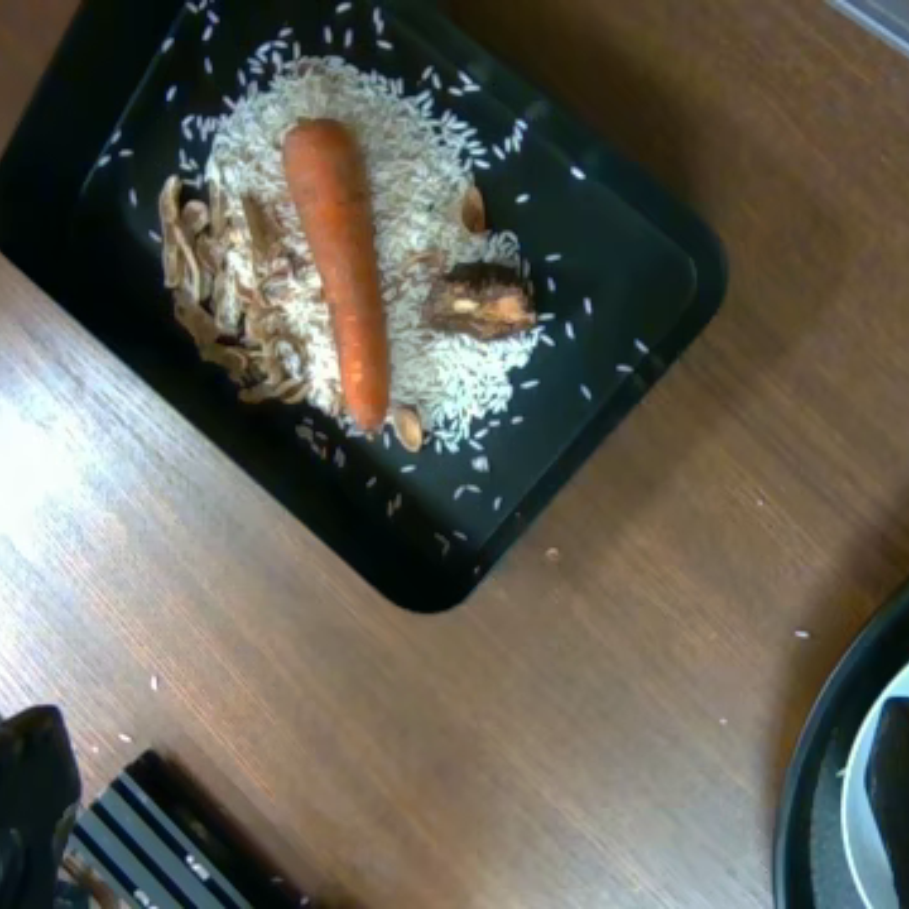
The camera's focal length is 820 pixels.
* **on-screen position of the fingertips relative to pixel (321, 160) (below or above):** below
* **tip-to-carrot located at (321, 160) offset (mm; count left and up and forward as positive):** [+62, +36, +266]
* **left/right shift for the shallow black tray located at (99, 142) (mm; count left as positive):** +173
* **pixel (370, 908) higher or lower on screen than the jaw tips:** lower
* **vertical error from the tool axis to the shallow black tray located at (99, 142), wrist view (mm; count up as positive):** +38
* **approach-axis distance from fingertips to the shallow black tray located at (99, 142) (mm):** 324
